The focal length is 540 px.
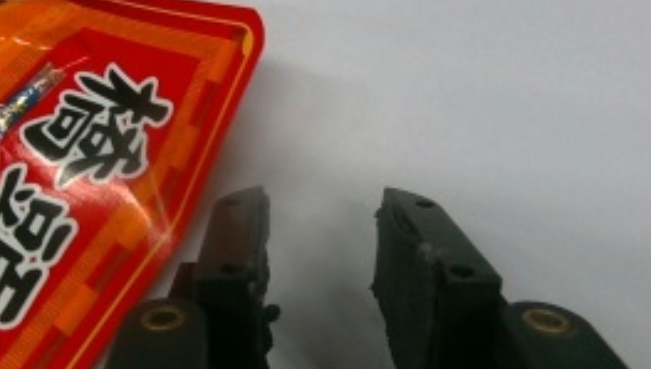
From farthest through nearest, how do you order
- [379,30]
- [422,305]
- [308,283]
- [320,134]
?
[379,30] → [320,134] → [308,283] → [422,305]

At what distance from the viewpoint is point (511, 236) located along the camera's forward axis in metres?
0.132

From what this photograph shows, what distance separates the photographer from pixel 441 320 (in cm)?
7.4

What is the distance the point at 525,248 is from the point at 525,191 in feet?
0.051

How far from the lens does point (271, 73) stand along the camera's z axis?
0.152 m

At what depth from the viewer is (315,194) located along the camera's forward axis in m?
0.134

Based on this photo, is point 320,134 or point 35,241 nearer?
point 35,241

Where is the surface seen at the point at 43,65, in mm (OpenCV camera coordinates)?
(-73, -31, 133)

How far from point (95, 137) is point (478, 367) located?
0.097m

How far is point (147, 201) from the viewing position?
116mm

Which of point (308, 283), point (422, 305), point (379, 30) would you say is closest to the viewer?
point (422, 305)

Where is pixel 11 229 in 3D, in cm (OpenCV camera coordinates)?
(-7.0, 1.0, 11.2)

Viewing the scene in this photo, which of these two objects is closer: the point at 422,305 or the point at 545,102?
the point at 422,305

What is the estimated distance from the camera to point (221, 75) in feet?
0.392

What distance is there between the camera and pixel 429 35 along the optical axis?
6.42 inches

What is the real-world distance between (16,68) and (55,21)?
0.019 metres

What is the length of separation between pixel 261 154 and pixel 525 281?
0.070 m

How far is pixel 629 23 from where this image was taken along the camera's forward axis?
0.171 m

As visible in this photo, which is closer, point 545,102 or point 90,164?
point 90,164

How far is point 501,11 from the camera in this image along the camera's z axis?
0.559 feet

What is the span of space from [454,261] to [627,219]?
82 millimetres

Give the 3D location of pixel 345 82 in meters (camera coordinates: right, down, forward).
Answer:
(0.005, -0.028, 0.152)

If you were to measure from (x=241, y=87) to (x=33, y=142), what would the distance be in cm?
5.3
